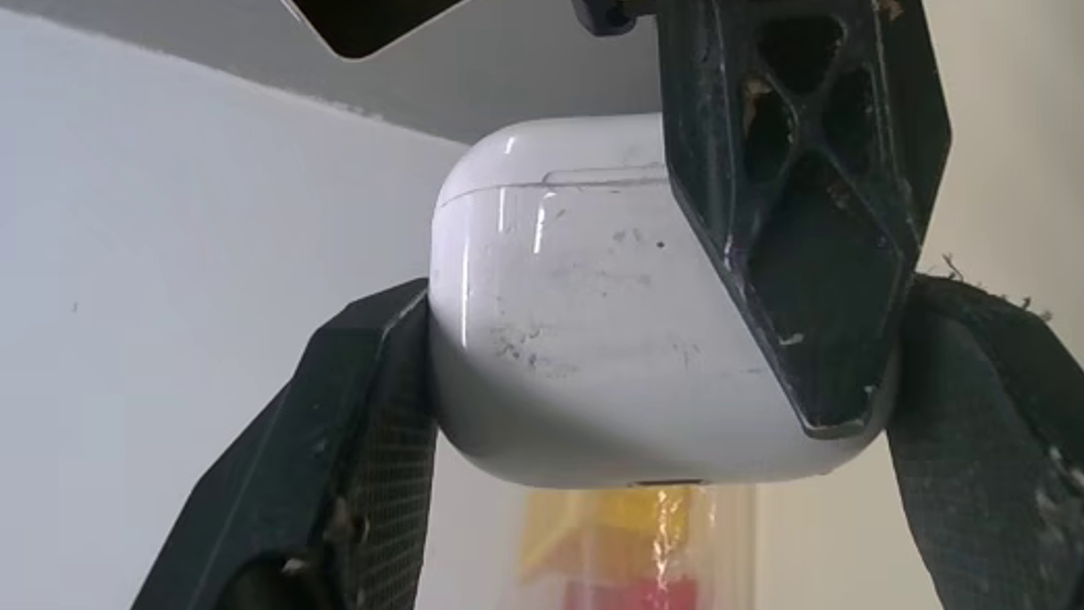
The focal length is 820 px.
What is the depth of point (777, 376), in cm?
7.7
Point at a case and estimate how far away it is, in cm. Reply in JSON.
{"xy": [592, 333], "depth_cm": 8.7}
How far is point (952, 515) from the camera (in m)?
0.078
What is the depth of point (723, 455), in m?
0.088
